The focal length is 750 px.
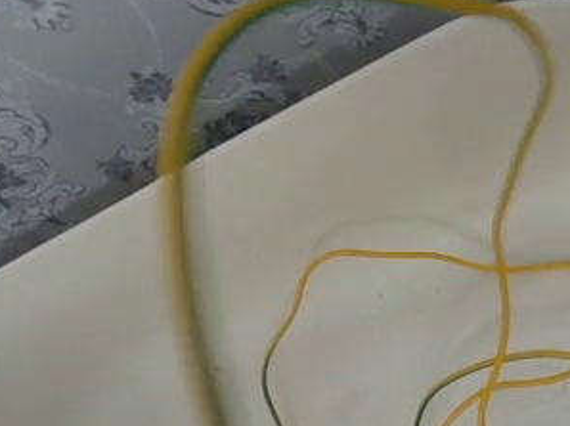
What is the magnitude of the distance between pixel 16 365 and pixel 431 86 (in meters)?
0.156

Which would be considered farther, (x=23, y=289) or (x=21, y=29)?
(x=23, y=289)

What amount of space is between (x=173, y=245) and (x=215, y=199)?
0.060ft

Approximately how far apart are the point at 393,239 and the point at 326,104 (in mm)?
59

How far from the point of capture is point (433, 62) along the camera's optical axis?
179mm

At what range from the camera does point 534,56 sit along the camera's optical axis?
173 mm

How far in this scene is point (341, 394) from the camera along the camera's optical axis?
234 mm

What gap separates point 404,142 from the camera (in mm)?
199

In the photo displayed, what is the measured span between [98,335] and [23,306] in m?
0.027

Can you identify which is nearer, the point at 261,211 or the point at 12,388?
the point at 261,211

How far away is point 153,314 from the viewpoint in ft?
0.798

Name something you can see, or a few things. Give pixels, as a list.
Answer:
- tangled cables (490, 388)

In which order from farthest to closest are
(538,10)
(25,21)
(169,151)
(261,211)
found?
(169,151)
(261,211)
(25,21)
(538,10)

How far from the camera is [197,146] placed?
24.1cm

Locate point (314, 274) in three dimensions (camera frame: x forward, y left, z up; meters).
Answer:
(0.238, -0.010, -0.020)

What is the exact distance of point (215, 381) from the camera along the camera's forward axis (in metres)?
0.254

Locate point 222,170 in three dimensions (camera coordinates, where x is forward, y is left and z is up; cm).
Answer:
(19.9, 1.5, 1.0)

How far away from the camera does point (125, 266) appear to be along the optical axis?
22.3cm
